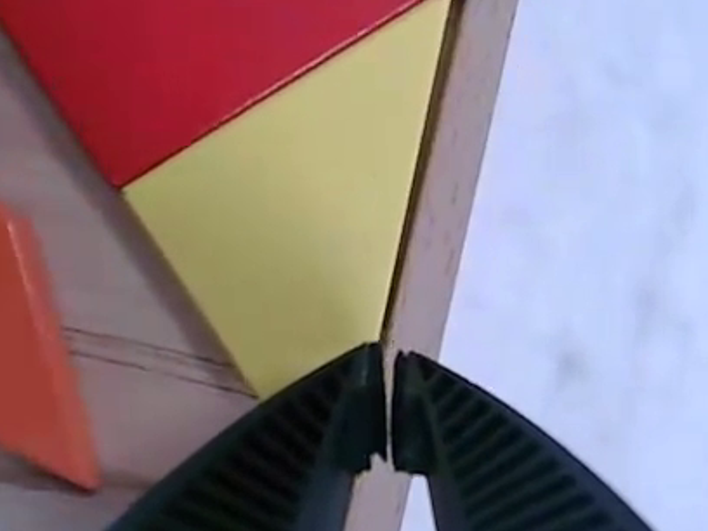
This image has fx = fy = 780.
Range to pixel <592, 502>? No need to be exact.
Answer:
approximately 0.09 meters
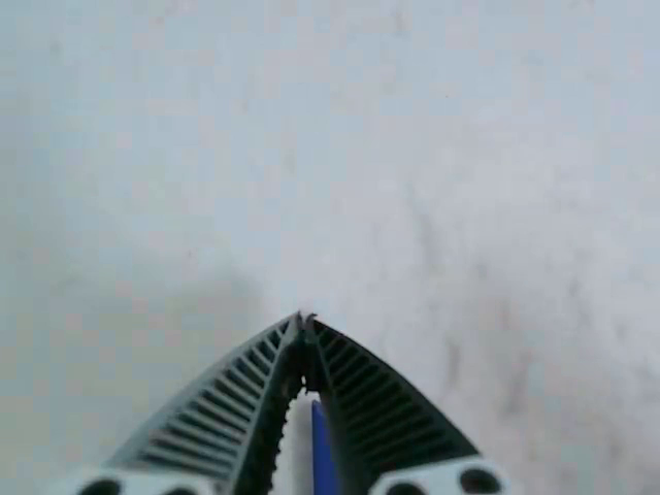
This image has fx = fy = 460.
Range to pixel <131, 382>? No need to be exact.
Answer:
approximately 0.14 meters
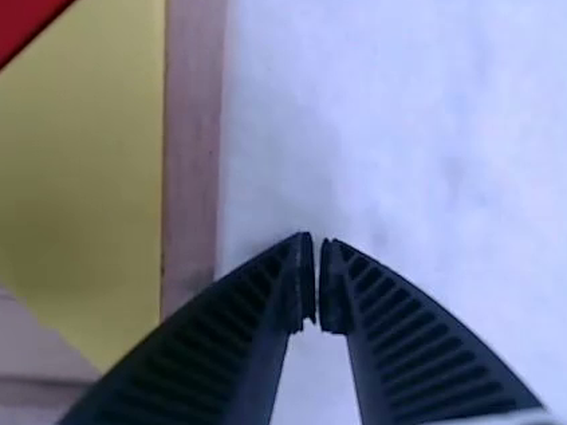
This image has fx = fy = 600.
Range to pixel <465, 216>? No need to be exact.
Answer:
approximately 0.12 meters
